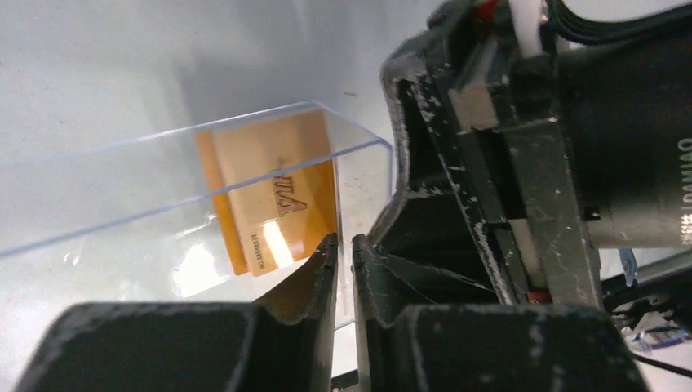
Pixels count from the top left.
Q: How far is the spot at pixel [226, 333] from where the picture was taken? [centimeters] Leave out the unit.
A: 3.2
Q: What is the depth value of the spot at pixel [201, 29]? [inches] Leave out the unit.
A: 5.9
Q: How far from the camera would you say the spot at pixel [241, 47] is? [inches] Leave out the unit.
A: 6.1
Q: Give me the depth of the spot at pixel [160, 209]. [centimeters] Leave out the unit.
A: 18.9
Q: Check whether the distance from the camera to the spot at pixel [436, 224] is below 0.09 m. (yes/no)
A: no
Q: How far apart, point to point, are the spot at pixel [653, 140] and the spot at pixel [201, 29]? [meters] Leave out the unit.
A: 0.160
